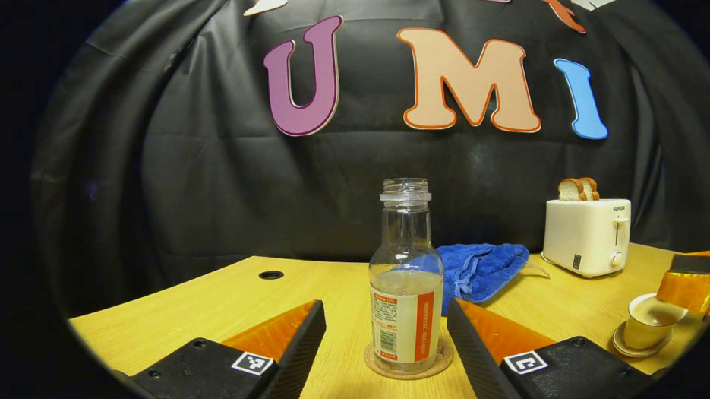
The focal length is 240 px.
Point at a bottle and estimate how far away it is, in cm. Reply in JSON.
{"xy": [405, 261], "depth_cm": 15.8}
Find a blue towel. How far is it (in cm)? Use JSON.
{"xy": [483, 265], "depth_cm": 35.0}
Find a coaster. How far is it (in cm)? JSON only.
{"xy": [446, 349], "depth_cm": 19.2}
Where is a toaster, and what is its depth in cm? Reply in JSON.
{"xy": [588, 223], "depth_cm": 31.3}
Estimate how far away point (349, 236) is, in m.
0.551
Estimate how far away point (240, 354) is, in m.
0.063
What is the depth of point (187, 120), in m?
0.512
